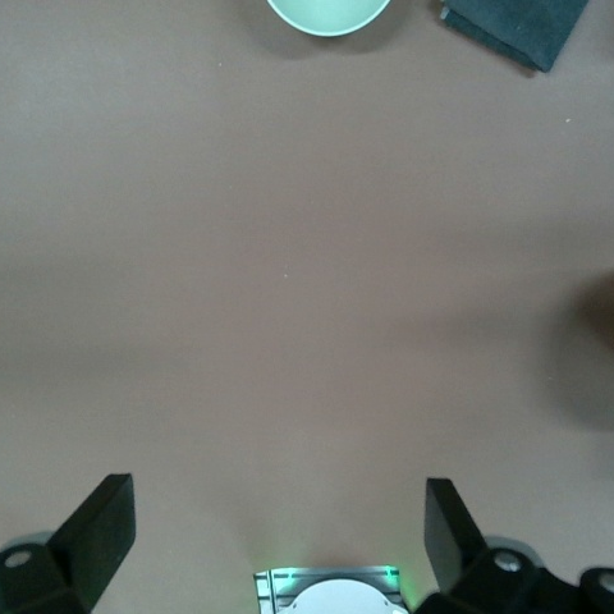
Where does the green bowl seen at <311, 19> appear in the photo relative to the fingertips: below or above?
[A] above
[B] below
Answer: A
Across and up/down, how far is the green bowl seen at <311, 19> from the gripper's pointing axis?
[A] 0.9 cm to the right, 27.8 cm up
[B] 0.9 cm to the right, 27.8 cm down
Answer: A
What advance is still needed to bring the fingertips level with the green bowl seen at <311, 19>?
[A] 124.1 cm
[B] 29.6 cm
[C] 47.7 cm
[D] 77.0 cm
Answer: B
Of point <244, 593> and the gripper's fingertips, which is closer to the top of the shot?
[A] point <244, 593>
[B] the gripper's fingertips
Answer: B
